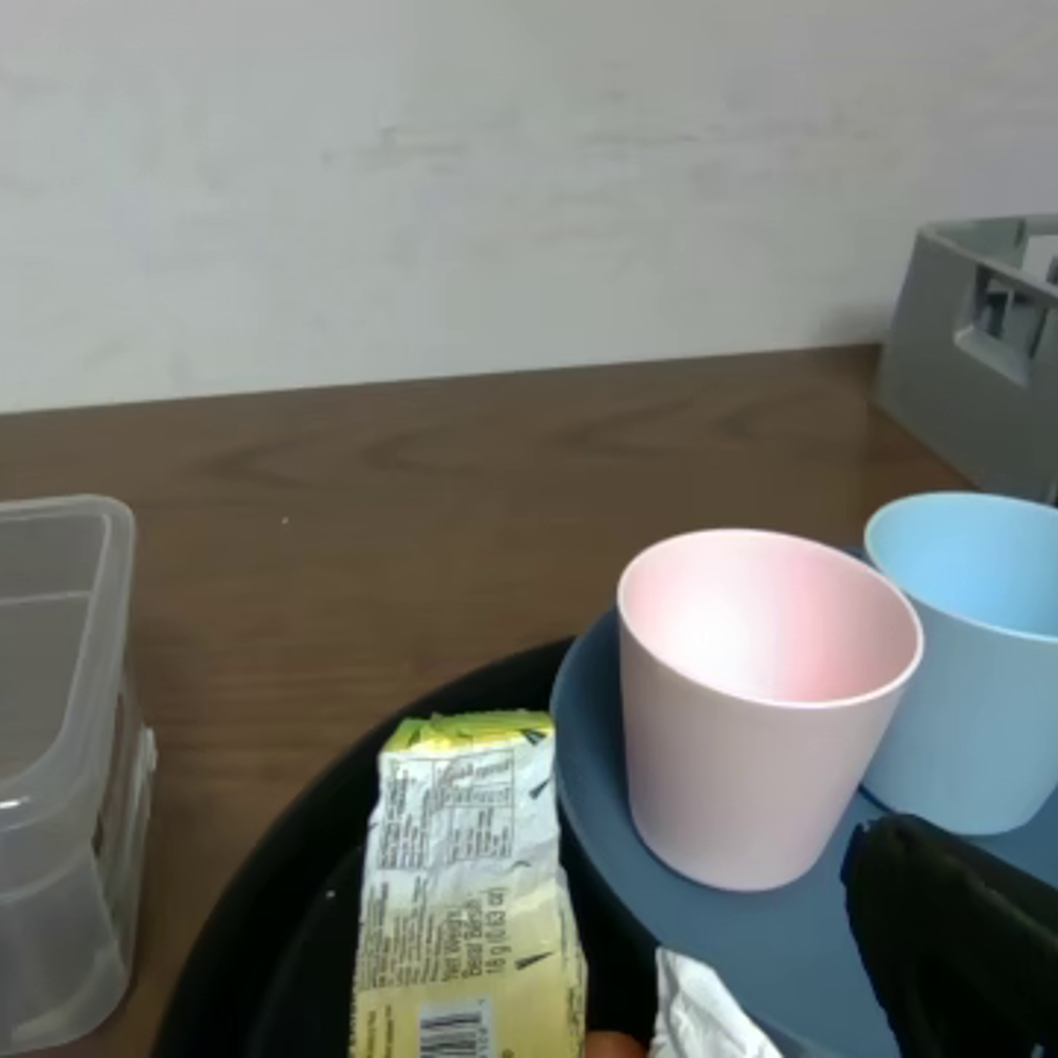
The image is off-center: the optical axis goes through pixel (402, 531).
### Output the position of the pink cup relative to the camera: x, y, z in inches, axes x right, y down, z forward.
4.3, 1.3, 11.2

